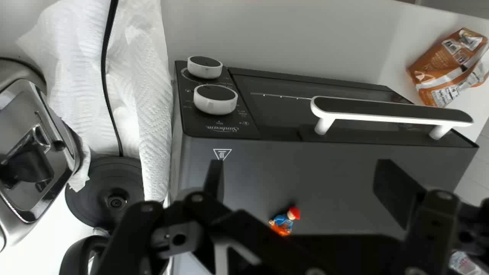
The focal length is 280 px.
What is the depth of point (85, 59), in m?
0.352
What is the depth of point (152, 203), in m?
0.109
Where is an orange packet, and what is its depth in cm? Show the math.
Position in the image: (447, 68)
Opposite edges: (437, 42), (466, 88)
Size in pixels = sqrt((466 - 437)^2 + (88 - 42)^2) = 54 px
Physical size: about 9.6 cm
Depth = focal length * physical size / size in pixels = 280 * 9.6 / 54 = 49.8 cm
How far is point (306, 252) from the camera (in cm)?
7.7
